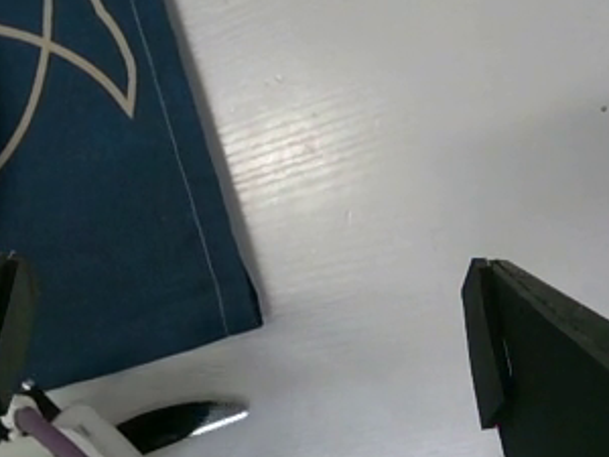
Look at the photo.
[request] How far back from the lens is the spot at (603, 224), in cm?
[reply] 36.6
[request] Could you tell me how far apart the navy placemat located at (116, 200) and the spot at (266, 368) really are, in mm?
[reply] 117
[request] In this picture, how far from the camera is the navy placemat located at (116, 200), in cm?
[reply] 41.6
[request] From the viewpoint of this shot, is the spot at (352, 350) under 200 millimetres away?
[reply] no
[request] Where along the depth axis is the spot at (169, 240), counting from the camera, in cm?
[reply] 41.1
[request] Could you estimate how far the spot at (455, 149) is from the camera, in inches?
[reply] 14.8
